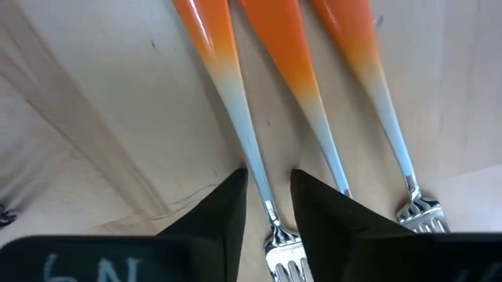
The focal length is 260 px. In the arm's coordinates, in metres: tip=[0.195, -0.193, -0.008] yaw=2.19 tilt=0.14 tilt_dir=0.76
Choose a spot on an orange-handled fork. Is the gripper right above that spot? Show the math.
Orange-handled fork: at (343, 15)
Going straight down, the gripper lands at: (274, 183)
Offset right in the picture: about 0.017 m
Offset up in the picture: about 0.065 m
Picture right, in the arm's axes = (cos(yaw), sin(yaw)) = (cos(2.19), sin(2.19)) = (-0.580, 0.814)
Picture up, in the arm's axes = (-sin(yaw), cos(yaw)) = (-0.814, -0.580)
Move = offset right * picture right + offset up * picture up = 0.017 * (-0.580, 0.814) + 0.065 * (-0.814, -0.580) = (-0.063, -0.024) m
New position = tip + move = (0.195, -0.193) + (-0.063, -0.024) = (0.132, -0.217) m
Distance to move = sqrt((-0.063)^2 + (-0.024)^2) = 0.067 m
Lined up (within 0.02 m)? 0.067 >= 0.02, so no
